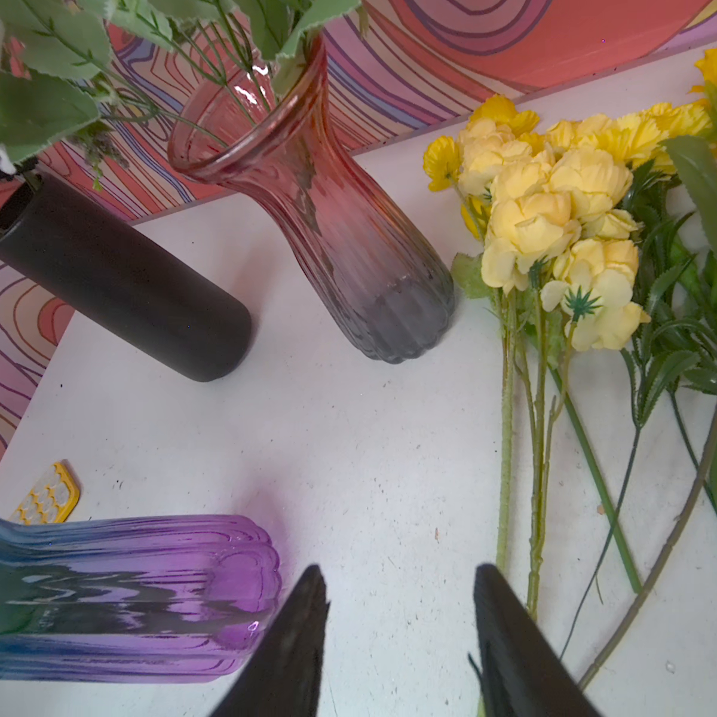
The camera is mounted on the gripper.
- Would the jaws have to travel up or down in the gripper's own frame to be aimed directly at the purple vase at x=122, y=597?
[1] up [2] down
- [2]
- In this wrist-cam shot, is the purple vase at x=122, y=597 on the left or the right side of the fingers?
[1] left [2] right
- [1]
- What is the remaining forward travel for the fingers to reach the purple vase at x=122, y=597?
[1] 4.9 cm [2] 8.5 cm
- [2]
